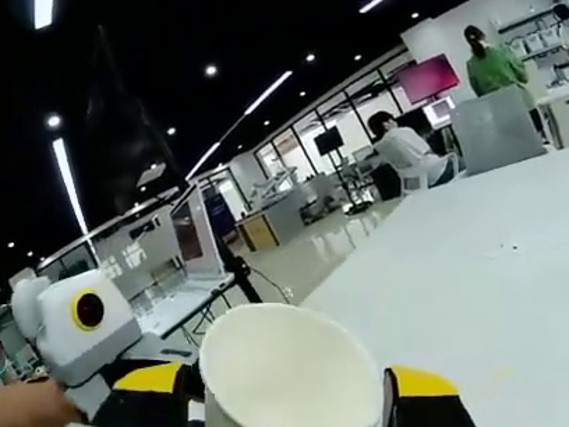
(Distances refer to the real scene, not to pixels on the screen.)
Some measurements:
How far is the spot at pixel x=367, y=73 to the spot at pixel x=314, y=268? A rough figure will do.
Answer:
Close to 156 inches.
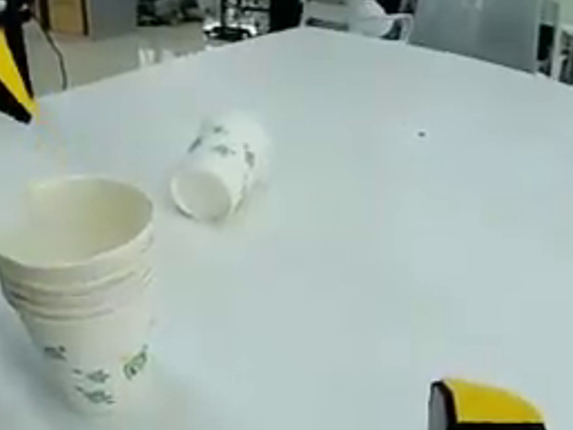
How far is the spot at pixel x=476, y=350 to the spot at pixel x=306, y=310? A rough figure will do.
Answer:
Close to 5 inches.
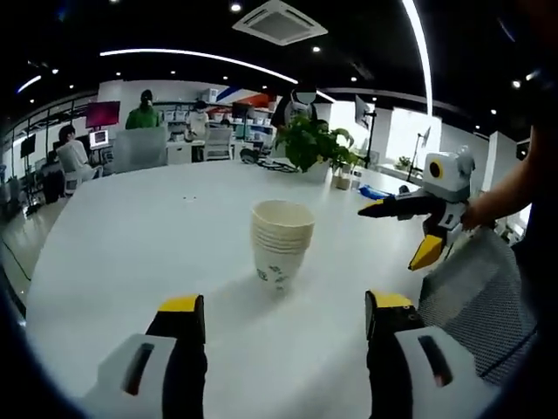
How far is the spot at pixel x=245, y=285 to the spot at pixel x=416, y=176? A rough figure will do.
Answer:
Close to 140 inches.
